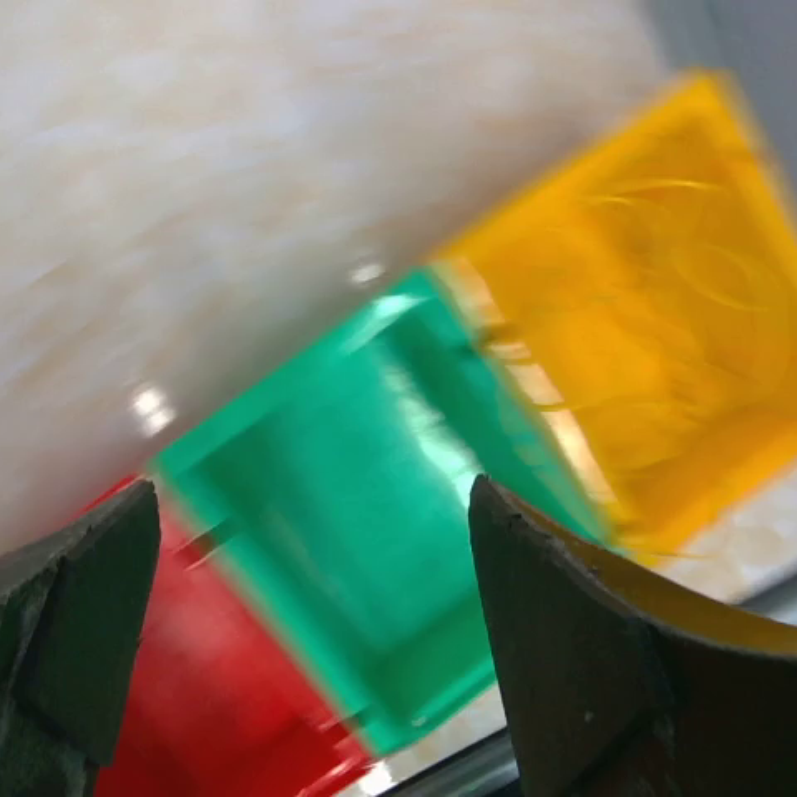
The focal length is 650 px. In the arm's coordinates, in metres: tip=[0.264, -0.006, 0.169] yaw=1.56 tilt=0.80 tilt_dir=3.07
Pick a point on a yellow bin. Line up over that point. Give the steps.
Yellow bin: at (648, 294)
Spot straight below the gripper: (297, 421)
Error right in the image ≈ 0.167 m
Error up in the image ≈ 0.061 m
Image right, in the arm's axes = (cos(yaw), sin(yaw)) = (cos(1.56), sin(1.56)) = (0.011, 1.000)
Image up, in the arm's axes = (-sin(yaw), cos(yaw)) = (-1.000, 0.011)
Move = error right × image right + error up × image up = 0.167 × (0.011, 1.000) + 0.061 × (-1.000, 0.011) = (-0.059, 0.168) m
New position = tip + move = (0.264, -0.006) + (-0.059, 0.168) = (0.205, 0.162) m
Distance to move = √((-0.059)² + 0.168²) = 0.178 m
Lined up before moving (within 0.02 m)? 0.178 ≥ 0.02, so no
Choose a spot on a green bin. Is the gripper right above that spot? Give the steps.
Green bin: at (326, 482)
Spot straight below the gripper: (297, 421)
Error right in the image ≈ 0.014 m
Error up in the image ≈ -0.029 m
Image right, in the arm's axes = (cos(yaw), sin(yaw)) = (cos(1.56), sin(1.56)) = (0.011, 1.000)
Image up, in the arm's axes = (-sin(yaw), cos(yaw)) = (-1.000, 0.011)
Move = error right × image right + error up × image up = 0.014 × (0.011, 1.000) + (-0.029) × (-1.000, 0.011) = (0.029, 0.014) m
New position = tip + move = (0.264, -0.006) + (0.029, 0.014) = (0.293, 0.008) m
Distance to move = √(0.029² + 0.014²) = 0.032 m
Lined up (within 0.02 m)? 0.032 ≥ 0.02, so no
